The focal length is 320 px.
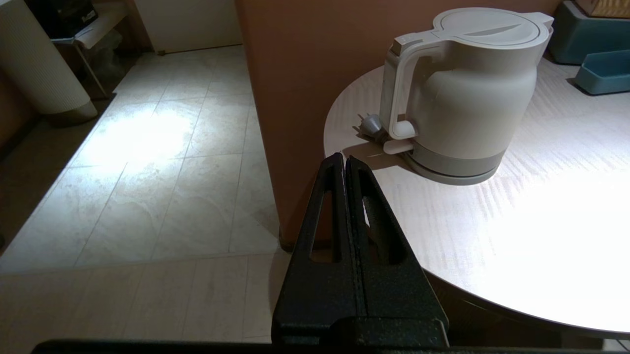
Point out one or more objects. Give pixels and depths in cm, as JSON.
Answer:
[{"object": "grey plug", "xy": [370, 123], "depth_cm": 49.0}, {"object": "white kettle", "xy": [467, 99], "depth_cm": 34.4}]

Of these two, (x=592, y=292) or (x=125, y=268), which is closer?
(x=592, y=292)

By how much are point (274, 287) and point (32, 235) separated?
1.078 metres

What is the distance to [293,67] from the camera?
71.4cm

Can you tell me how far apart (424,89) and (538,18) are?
0.152m

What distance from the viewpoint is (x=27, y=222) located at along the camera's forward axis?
4.531 ft

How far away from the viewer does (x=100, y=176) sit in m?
1.559

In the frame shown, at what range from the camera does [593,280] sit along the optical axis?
322 millimetres

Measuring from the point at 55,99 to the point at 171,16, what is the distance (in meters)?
1.101

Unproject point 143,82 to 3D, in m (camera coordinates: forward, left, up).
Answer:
(2.210, 1.186, 0.696)

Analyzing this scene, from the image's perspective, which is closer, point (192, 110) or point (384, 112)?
point (384, 112)

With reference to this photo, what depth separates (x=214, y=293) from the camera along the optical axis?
1.105 meters

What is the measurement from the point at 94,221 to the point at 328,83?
1.221 meters

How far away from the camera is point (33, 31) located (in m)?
1.568

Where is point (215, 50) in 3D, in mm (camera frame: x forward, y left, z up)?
(2506, 776, 1036)

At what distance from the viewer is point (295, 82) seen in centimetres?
74.0

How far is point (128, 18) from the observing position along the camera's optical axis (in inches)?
94.31

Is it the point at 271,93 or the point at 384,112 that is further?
the point at 271,93
